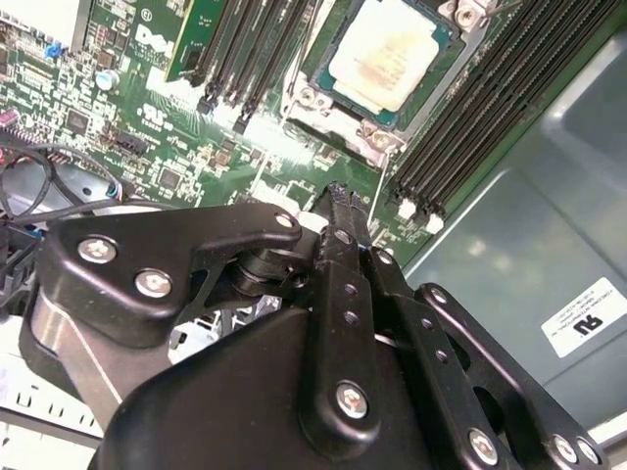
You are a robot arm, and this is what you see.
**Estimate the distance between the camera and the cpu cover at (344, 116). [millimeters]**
around 207 millimeters

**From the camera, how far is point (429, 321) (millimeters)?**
around 97 millimeters

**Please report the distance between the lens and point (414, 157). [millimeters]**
around 221 millimeters

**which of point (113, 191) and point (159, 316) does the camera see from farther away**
point (113, 191)

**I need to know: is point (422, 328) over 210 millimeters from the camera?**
no

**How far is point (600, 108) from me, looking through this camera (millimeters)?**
around 181 millimeters

